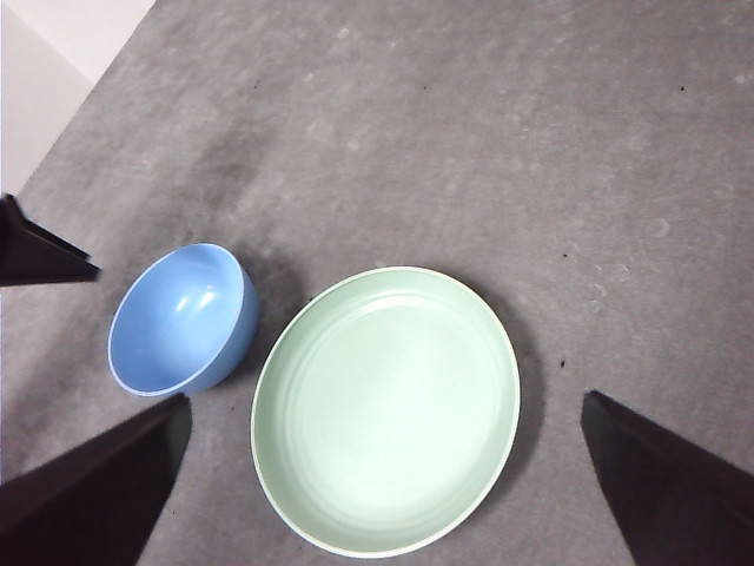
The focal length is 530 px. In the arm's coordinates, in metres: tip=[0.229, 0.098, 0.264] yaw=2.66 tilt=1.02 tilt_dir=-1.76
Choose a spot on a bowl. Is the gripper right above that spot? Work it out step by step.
Bowl: at (184, 323)
Spot straight below the gripper: (564, 547)
Error right in the picture ≈ -0.299 m
Error up in the picture ≈ 0.192 m
Picture right, in the arm's axes = (cos(yaw), sin(yaw)) = (cos(2.66), sin(2.66)) = (-0.886, 0.463)
Picture up, in the arm's axes = (-sin(yaw), cos(yaw)) = (-0.463, -0.886)
Move = error right × picture right + error up × picture up = -0.299 × (-0.886, 0.463) + 0.192 × (-0.463, -0.886) = (0.176, -0.309) m
New position = tip + move = (0.229, 0.098) + (0.176, -0.309) = (0.405, -0.211) m
Length of the move = √(0.176² + (-0.309)²) = 0.356 m
Lined up (within 0.02 m)? 0.356 ≥ 0.02, so no
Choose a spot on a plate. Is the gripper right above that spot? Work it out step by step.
Plate: at (385, 406)
Spot straight below the gripper: (564, 547)
Error right in the picture ≈ -0.106 m
Error up in the picture ≈ 0.093 m
Picture right, in the arm's axes = (cos(yaw), sin(yaw)) = (cos(2.66), sin(2.66)) = (-0.886, 0.463)
Picture up, in the arm's axes = (-sin(yaw), cos(yaw)) = (-0.463, -0.886)
Move = error right × picture right + error up × picture up = -0.106 × (-0.886, 0.463) + 0.093 × (-0.463, -0.886) = (0.051, -0.131) m
New position = tip + move = (0.229, 0.098) + (0.051, -0.131) = (0.280, -0.033) m
Length of the move = √(0.051² + (-0.131)²) = 0.141 m
Lined up (within 0.02 m)? 0.141 ≥ 0.02, so no
